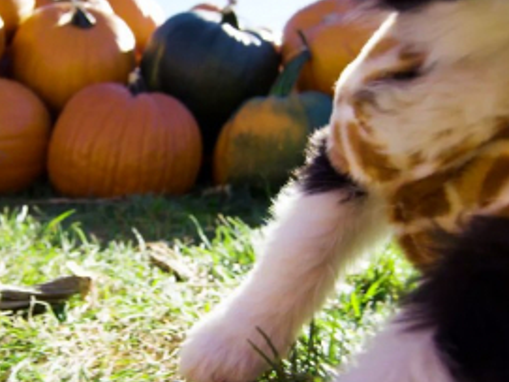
Edge to edge, the green pumpkin at x=209, y=64 spans 0.241 m.
The green pumpkin at x=209, y=64 and the dry leaf on grass at x=29, y=296 sit about 0.798 m from each other.
Comparing the dry leaf on grass at x=29, y=296 with the green pumpkin at x=209, y=64, the nearer to the camera is the dry leaf on grass.
